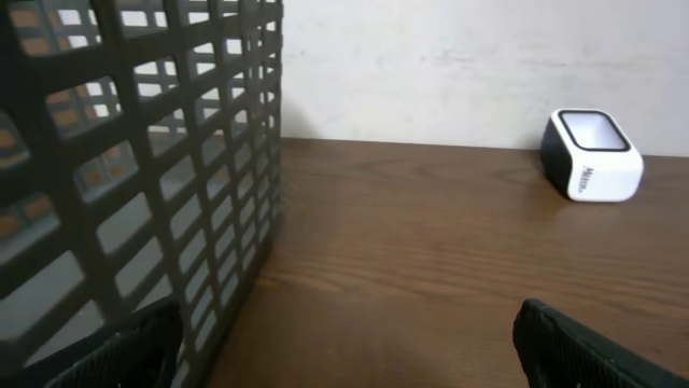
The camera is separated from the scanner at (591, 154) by 16.5 inches.
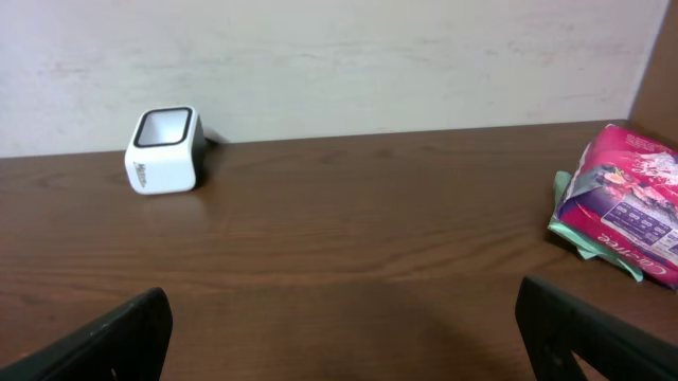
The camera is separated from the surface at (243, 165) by 21.1 inches.
